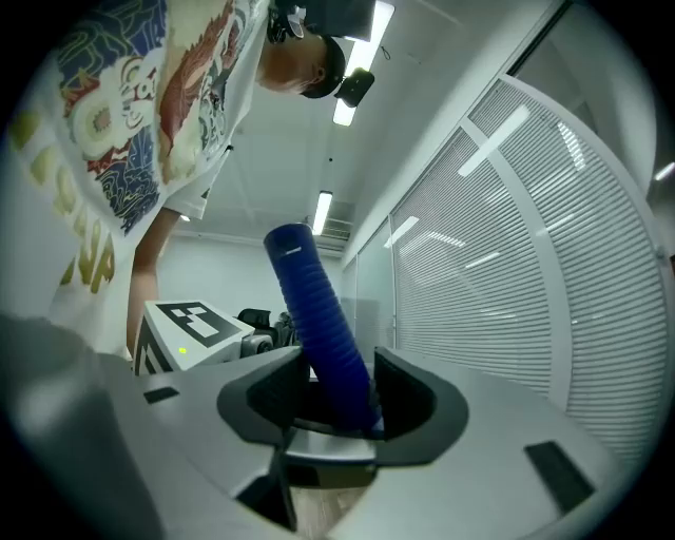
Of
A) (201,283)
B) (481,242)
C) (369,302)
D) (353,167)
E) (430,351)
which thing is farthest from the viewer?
(201,283)

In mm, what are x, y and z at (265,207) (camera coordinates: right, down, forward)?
(-1619, -1371, 3057)

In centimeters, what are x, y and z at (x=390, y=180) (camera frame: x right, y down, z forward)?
(60.3, -111.1, 174.5)

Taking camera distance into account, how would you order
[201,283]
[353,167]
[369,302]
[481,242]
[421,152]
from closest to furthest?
[481,242] → [421,152] → [369,302] → [353,167] → [201,283]

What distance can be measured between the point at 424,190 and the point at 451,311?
3.316ft

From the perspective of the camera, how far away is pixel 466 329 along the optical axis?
72.2 cm

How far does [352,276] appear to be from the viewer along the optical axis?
9.357 feet

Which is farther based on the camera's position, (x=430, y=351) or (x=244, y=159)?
(x=244, y=159)

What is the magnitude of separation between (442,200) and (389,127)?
1763 mm

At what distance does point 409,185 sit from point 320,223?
1.573m

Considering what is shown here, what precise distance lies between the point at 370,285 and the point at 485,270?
1467mm

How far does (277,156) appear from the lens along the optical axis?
2.127 m

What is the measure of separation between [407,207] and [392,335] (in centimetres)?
125.3

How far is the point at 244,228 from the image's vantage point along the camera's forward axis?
351.4 cm

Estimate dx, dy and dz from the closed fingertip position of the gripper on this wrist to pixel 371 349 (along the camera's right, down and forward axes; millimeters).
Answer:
(368, 877, 1660)

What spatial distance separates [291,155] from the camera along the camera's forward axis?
215.3 cm

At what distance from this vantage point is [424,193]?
1.189m

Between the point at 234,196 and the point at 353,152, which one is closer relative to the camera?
the point at 353,152

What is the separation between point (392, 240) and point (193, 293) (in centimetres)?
443.7

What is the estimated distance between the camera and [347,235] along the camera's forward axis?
138.42 inches

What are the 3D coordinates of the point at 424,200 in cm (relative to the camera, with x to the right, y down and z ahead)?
(70.2, -59.9, 119.2)

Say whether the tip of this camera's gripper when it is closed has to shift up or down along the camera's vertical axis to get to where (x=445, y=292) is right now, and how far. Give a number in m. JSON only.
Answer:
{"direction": "down", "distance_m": 0.083}

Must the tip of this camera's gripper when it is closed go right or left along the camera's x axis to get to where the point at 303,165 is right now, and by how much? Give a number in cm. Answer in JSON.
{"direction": "left", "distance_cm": 63.4}

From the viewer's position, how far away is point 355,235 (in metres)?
2.897

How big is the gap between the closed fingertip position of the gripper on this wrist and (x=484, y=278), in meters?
0.935

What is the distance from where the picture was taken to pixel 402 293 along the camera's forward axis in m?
1.389

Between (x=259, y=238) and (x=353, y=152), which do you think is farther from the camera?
(x=259, y=238)
